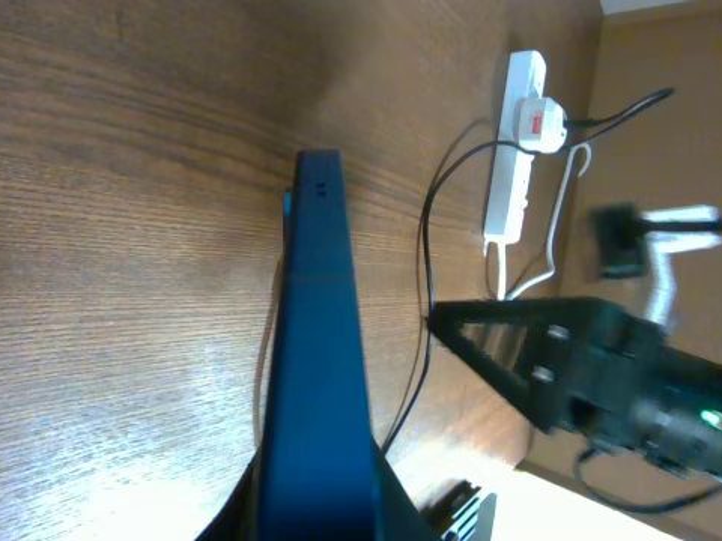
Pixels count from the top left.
Give me the depth of the spot at pixel (379, 493).
67mm
camera to the spot at pixel (649, 29) distance pls
860mm
Which of the spot at pixel (513, 391) and the spot at pixel (6, 169) is at the front, depth-wise?
The spot at pixel (6, 169)
